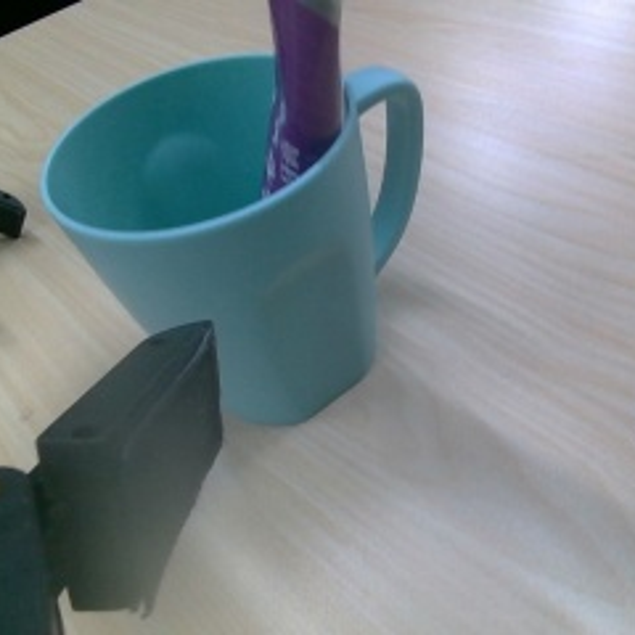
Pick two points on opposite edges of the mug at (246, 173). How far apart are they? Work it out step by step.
Physical size ≈ 10.1 cm
Edges: (152, 77), (374, 304)
Apparent size = sqrt((374 - 152)^2 + (304 - 77)^2) = 318 px
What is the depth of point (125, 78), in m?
0.41
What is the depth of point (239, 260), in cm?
13.7
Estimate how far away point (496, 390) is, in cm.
20.7
